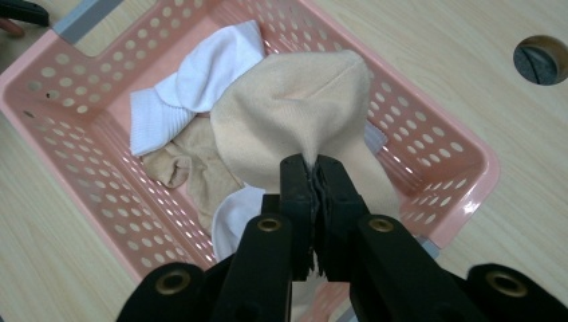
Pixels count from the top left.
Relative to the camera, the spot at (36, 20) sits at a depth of 306 millimetres.
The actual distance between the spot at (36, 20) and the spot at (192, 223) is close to 275 millimetres.
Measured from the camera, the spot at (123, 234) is 196 millimetres away.
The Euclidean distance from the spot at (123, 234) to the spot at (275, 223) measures 166 millimetres.
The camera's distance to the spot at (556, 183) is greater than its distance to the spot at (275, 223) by 168 millimetres.
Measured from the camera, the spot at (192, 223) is 260 millimetres away.
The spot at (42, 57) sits 216 millimetres from the camera.
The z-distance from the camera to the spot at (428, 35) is 275 millimetres.
